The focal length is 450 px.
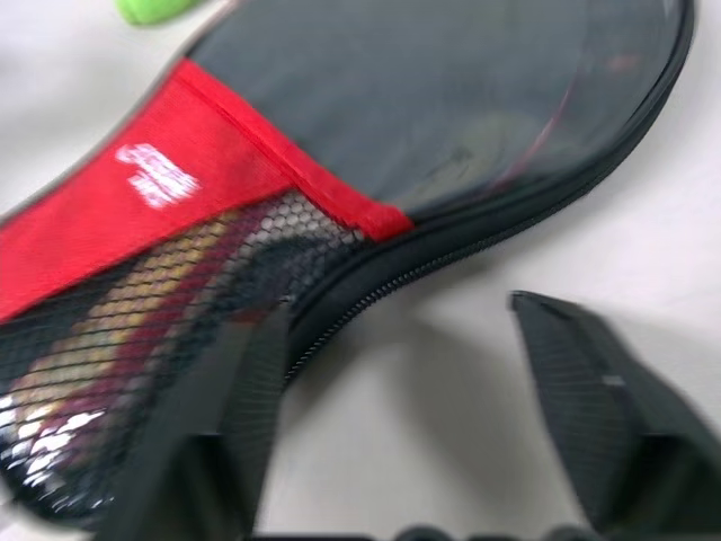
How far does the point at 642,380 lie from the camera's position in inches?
2.73

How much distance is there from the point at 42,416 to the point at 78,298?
3.6 centimetres

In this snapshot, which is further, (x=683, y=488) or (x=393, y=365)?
(x=393, y=365)

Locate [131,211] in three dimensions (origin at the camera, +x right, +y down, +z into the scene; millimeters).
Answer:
(-77, -20, 152)

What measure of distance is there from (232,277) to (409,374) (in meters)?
0.060

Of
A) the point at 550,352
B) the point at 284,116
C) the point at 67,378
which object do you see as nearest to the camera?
the point at 550,352

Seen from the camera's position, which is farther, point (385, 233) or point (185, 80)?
point (185, 80)

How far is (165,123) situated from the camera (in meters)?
0.172

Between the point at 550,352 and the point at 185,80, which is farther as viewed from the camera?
the point at 185,80

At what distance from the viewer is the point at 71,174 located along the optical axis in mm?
170

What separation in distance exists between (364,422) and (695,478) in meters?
0.080

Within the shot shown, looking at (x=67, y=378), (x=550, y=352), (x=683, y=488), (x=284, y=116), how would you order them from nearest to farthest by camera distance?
(x=683, y=488) → (x=550, y=352) → (x=67, y=378) → (x=284, y=116)

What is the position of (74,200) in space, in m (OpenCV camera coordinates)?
(-0.102, -0.026, 0.160)

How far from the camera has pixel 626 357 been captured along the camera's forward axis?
7.3cm

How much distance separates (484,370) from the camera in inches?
4.91

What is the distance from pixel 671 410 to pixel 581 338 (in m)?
0.017

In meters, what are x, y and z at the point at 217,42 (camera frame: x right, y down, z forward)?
(-0.064, -0.107, 0.207)

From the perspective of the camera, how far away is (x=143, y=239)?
5.72 inches

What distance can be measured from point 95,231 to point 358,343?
9.7 centimetres

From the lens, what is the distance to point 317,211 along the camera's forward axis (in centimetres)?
13.7

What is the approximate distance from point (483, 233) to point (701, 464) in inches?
3.21

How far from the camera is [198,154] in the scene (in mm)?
160

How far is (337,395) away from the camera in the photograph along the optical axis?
13.1 cm
